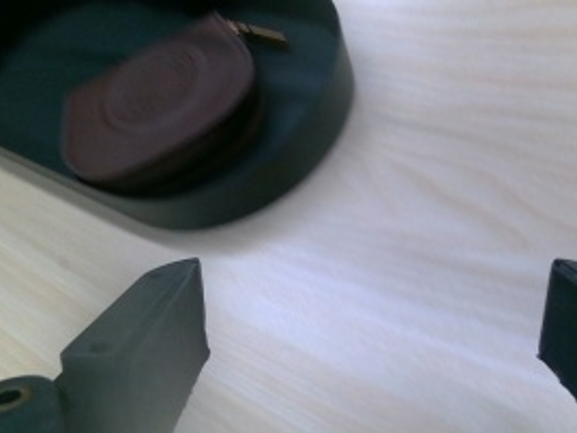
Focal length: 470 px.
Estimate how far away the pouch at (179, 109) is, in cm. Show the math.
True span ≈ 10.0 cm
Edges: (72, 168), (255, 69)
Span in pixels = √((255 − 72)² + (168 − 69)²) = 208 px
Distance = focal length × true span ÷ span in pixels = 470 × 10.0 ÷ 208 = 22.6 cm
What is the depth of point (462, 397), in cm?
16.3
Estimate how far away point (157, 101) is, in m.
0.225
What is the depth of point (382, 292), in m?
0.187
